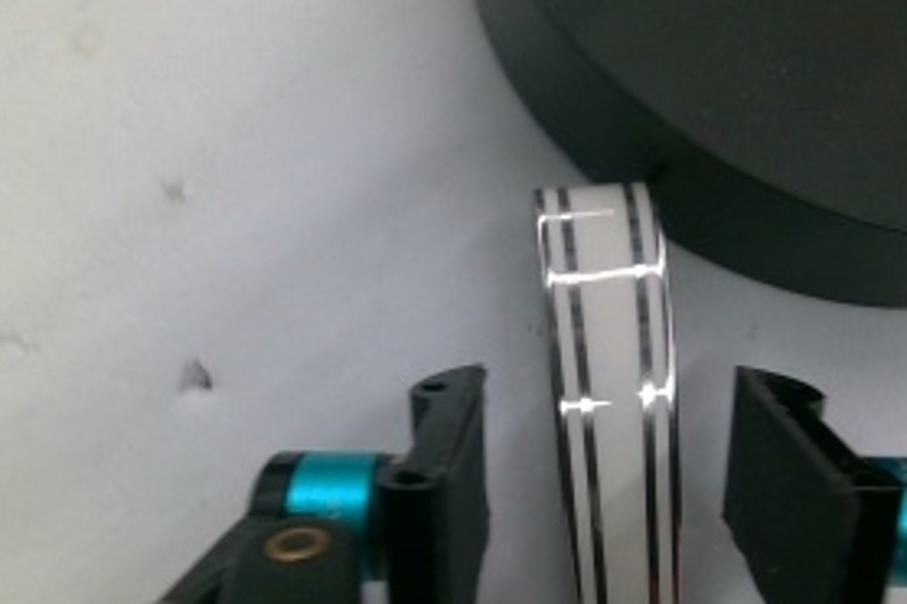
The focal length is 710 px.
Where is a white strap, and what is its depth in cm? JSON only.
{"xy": [608, 328], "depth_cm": 9.6}
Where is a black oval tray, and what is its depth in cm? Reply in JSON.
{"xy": [895, 148], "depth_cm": 12.0}
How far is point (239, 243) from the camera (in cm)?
11.7
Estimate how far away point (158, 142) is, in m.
0.120
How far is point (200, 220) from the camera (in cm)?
11.7
